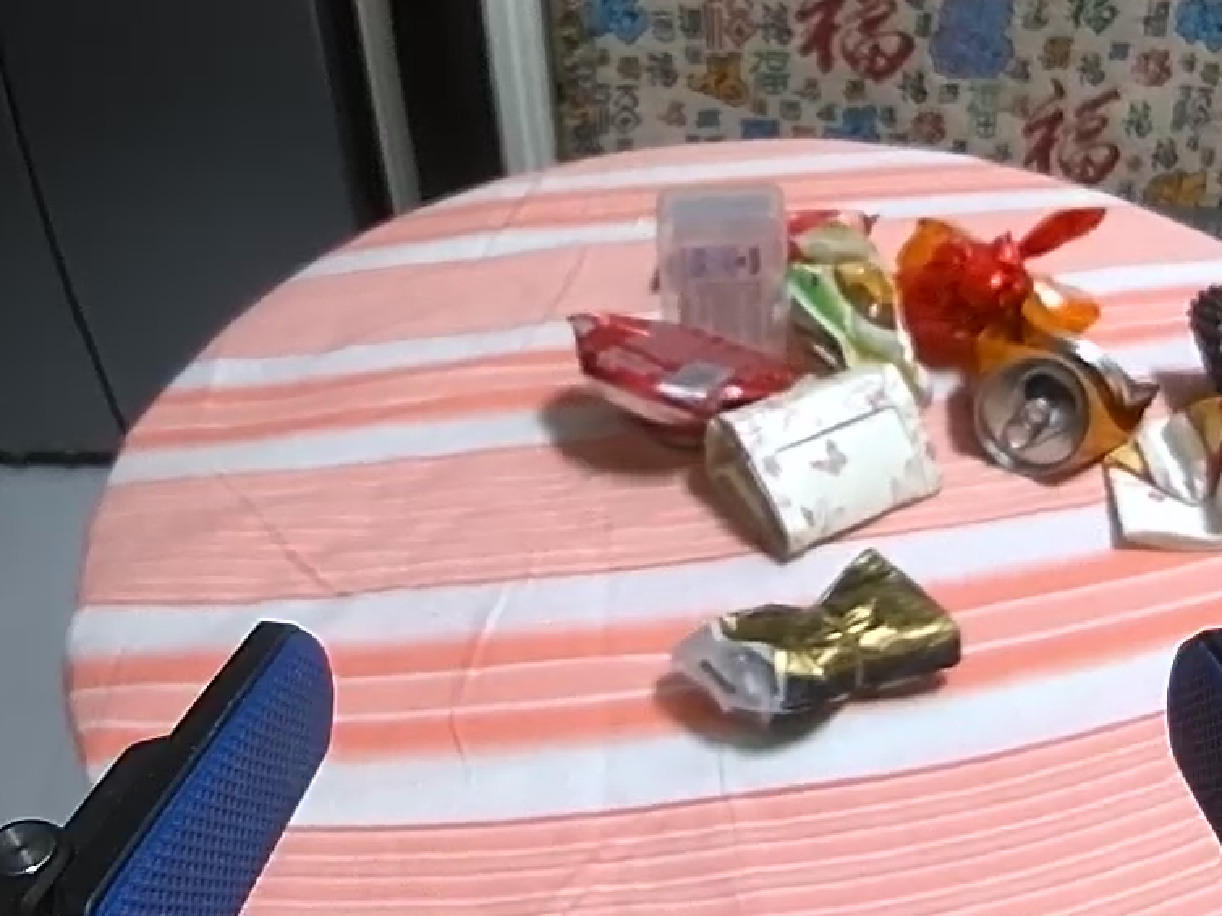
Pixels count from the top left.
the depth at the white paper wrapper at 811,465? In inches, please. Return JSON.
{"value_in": 15.2}
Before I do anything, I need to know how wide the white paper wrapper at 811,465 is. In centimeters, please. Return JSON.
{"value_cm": 6.0}
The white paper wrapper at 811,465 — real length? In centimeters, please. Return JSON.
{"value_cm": 8.9}
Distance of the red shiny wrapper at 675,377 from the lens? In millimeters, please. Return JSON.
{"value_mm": 406}
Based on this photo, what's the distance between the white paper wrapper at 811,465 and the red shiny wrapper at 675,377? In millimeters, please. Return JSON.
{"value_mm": 67}
